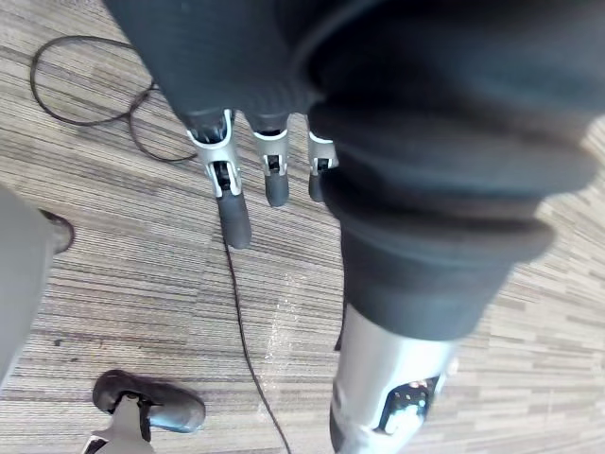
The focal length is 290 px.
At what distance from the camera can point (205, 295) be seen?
0.547 m

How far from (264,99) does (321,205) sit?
0.551 m

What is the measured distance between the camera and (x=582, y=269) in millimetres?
1254

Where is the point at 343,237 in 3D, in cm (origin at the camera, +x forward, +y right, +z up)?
(8.1, 0.9, 0.0)

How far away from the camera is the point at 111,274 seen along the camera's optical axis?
0.482 metres

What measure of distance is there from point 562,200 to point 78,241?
1.528 metres

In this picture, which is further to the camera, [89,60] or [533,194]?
[89,60]

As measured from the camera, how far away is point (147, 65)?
8.0 cm

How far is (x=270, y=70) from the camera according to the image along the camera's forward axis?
78 mm

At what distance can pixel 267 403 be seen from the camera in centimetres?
61.7

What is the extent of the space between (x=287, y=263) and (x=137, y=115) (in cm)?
37.5

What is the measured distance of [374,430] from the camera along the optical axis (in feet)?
0.262

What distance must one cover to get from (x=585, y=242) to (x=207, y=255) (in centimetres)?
155.4

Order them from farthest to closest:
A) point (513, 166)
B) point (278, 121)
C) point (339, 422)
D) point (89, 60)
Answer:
point (89, 60) → point (278, 121) → point (339, 422) → point (513, 166)

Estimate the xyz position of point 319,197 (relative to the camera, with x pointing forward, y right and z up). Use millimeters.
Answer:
(148, 4, 21)

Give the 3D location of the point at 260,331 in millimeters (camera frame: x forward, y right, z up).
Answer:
(598, -104, -194)

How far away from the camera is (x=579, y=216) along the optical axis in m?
1.210

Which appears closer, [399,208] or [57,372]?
[399,208]

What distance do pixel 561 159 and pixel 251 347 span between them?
61.3 centimetres

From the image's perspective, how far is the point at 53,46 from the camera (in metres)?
0.431

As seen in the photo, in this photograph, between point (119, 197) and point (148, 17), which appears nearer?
point (148, 17)

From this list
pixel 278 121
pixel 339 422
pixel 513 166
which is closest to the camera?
pixel 513 166

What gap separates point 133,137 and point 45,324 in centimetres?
32.6
